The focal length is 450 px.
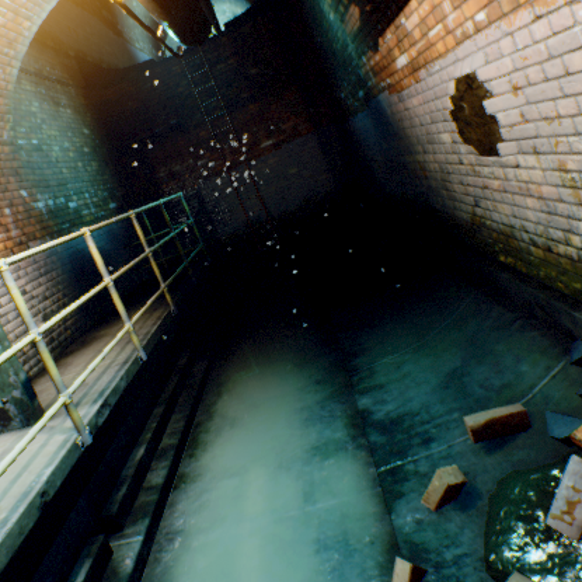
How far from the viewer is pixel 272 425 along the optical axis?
418cm

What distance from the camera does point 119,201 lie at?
8306mm

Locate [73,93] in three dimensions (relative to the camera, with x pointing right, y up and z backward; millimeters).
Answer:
(-4196, 3812, -7745)

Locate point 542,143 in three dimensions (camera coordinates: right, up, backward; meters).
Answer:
(1.31, 0.80, -2.49)

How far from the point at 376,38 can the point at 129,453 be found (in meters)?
4.41

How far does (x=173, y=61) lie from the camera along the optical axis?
8.75 metres

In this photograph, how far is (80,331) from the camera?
5731 millimetres

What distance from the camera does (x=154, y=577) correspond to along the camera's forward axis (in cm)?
306

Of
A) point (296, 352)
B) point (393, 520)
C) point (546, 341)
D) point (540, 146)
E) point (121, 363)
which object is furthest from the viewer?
point (296, 352)

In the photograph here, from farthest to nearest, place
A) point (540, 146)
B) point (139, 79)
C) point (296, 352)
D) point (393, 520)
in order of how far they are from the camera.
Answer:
point (139, 79) > point (296, 352) > point (393, 520) > point (540, 146)

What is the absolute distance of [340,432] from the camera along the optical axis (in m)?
3.78

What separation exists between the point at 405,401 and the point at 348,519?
38.1 inches

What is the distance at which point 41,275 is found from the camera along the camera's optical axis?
521 cm

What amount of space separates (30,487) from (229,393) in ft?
8.61

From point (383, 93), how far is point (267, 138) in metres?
4.81

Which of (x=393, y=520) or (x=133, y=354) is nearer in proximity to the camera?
(x=393, y=520)

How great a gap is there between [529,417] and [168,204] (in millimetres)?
8359

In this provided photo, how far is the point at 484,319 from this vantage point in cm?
375

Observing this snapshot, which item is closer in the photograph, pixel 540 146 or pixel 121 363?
pixel 540 146

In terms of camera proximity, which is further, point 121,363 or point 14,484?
point 121,363

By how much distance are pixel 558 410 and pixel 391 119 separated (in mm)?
3502

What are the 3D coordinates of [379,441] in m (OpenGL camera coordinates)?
(0.56, -0.99, -3.33)

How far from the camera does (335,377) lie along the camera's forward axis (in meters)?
4.56
